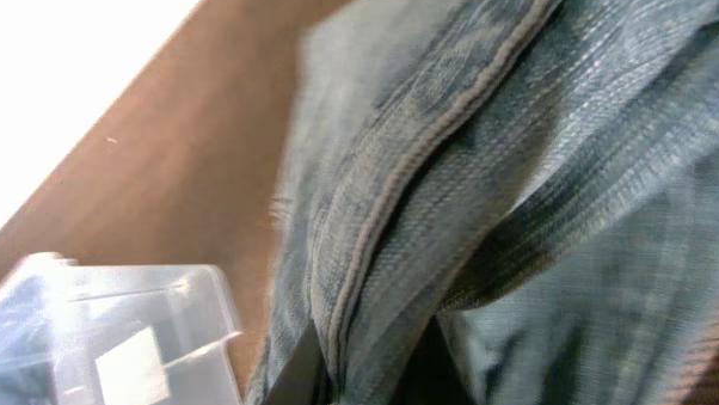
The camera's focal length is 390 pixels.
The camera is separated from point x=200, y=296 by 36.1 cm.
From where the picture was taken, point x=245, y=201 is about 33.8 cm away.
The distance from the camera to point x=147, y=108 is 42.6 cm.
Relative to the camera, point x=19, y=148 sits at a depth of 48.0 cm.
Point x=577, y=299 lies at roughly 19.0 cm from the camera.
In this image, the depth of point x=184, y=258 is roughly 37.7 cm.
